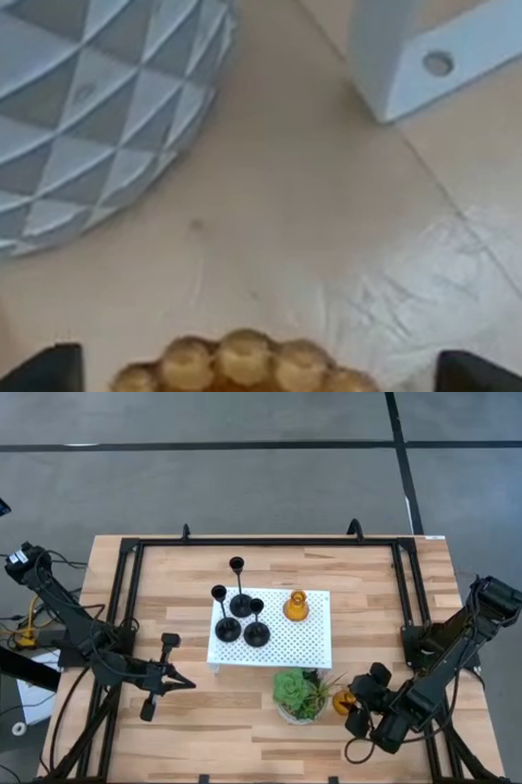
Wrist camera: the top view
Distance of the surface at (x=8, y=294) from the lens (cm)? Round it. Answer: 18cm, roughly.
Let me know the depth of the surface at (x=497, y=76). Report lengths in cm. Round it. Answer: About 19cm.
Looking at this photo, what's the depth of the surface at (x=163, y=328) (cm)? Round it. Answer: Roughly 17cm from the viewpoint.
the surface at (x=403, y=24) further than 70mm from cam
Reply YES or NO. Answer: YES
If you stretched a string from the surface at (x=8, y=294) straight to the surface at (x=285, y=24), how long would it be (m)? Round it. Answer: About 0.09m apart.
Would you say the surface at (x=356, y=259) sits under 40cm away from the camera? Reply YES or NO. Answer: YES
